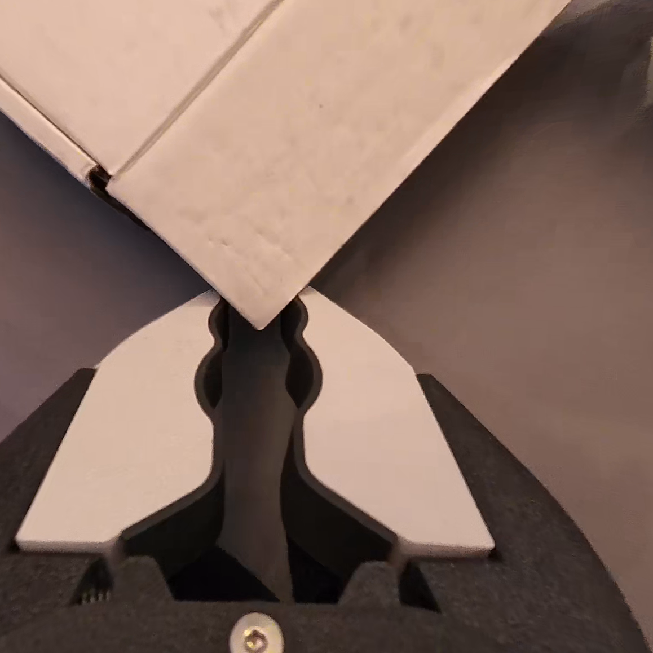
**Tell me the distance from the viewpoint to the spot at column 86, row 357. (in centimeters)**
Roughly 14 centimeters from the viewpoint.

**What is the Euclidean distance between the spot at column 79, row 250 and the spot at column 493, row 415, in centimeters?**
It comes to 15 centimeters.

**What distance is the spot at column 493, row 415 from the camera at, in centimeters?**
Roughly 15 centimeters from the viewpoint.

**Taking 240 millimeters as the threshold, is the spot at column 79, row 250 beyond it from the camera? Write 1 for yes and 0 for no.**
0

